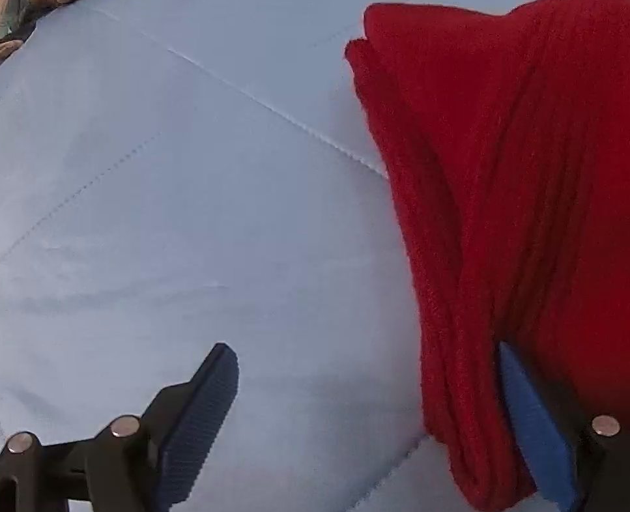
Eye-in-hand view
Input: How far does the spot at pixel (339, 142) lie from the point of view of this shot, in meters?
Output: 0.221
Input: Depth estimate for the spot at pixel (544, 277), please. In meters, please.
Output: 0.108
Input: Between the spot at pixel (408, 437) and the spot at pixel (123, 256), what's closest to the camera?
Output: spot at pixel (408, 437)
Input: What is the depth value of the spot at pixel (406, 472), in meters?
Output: 0.124
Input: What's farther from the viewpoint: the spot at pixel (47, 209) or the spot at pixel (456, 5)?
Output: spot at pixel (456, 5)
